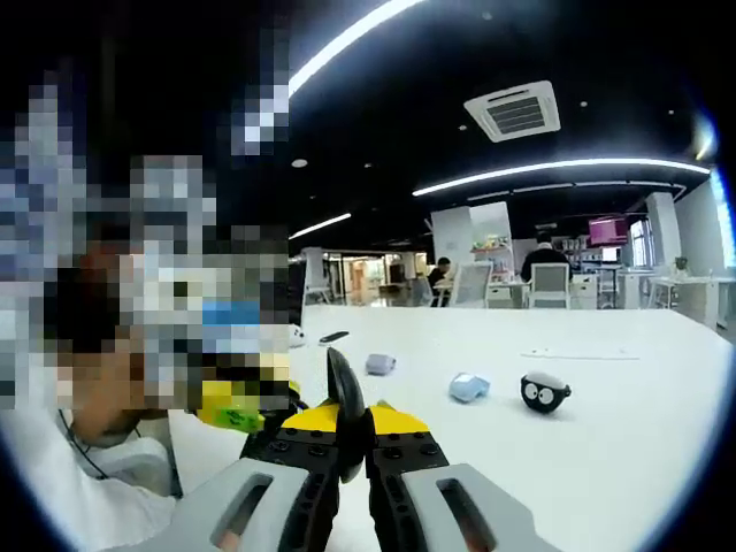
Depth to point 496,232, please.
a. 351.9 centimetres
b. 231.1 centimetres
a. 351.9 centimetres

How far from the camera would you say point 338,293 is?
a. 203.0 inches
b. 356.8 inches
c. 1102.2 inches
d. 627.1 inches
a. 203.0 inches

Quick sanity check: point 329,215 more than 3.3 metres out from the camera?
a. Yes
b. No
a. Yes

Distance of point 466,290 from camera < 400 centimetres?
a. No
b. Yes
b. Yes

